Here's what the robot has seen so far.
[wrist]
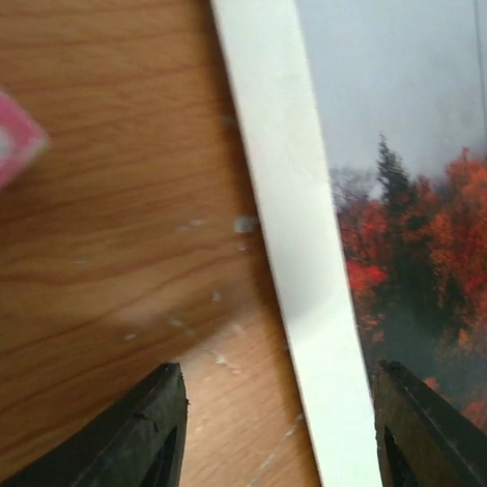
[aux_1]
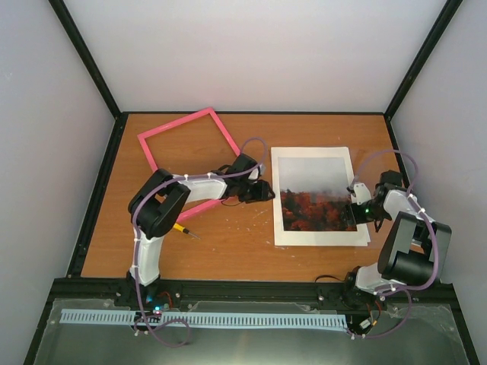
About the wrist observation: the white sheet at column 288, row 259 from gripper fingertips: 3.5 cm
